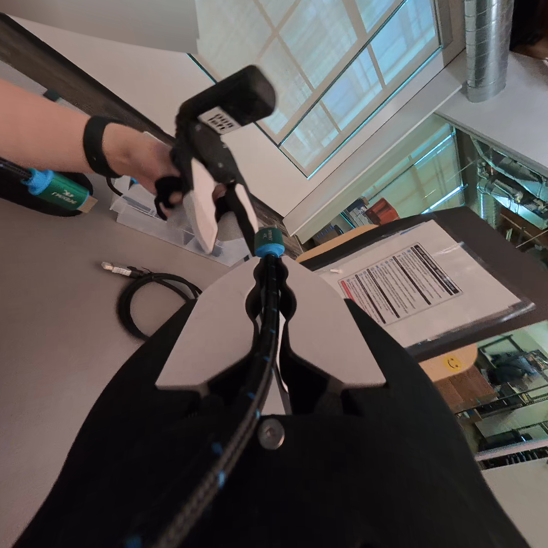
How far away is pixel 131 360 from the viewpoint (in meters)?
0.071

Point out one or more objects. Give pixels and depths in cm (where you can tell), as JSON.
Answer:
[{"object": "black braided HDMI cable", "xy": [267, 332]}, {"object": "laminated sheet", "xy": [400, 284], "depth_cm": 44.8}, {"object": "silver connector", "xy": [119, 270], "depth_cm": 35.4}, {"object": "blue collar", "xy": [269, 251], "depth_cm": 14.2}]

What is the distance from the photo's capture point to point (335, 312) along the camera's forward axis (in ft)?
0.291

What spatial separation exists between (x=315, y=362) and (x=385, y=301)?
1.402 ft

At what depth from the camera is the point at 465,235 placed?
1.651 ft

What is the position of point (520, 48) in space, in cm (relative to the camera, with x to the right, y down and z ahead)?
(262.2, -240.0, 244.9)

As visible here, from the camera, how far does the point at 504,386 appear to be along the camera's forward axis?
4316 mm

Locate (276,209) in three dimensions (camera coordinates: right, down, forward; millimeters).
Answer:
(40, -1053, 3747)

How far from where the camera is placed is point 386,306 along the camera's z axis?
0.440 metres

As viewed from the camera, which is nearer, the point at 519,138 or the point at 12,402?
the point at 12,402

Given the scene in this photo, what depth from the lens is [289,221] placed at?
150.35 inches

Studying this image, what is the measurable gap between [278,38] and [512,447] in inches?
197.50

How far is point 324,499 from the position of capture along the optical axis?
0.041 meters

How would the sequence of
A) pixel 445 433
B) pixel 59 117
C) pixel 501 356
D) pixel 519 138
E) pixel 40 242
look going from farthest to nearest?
pixel 501 356
pixel 519 138
pixel 40 242
pixel 59 117
pixel 445 433

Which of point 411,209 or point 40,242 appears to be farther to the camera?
point 411,209

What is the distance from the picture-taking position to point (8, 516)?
7.12 inches

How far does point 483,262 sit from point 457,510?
0.503 m

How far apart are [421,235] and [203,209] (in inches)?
17.84
